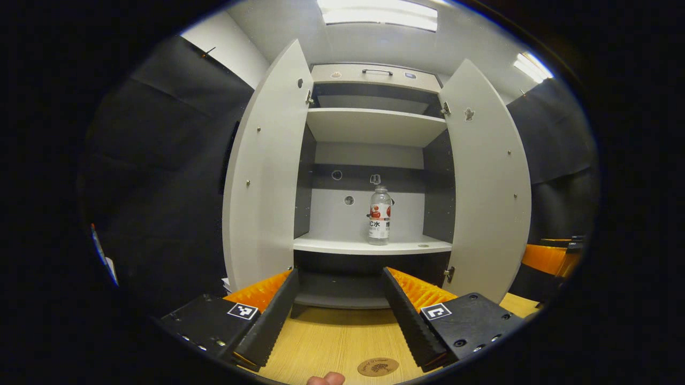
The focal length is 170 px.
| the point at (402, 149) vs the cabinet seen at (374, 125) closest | the cabinet seen at (374, 125) |
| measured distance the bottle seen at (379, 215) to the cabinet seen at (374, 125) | 13.3 in |
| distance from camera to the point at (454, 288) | 12.7 in |
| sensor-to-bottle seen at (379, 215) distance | 18.5 in |
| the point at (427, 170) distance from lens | 24.6 in |
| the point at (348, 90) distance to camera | 20.5 in |
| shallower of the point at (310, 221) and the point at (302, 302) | the point at (302, 302) |
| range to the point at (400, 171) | 26.2 in |
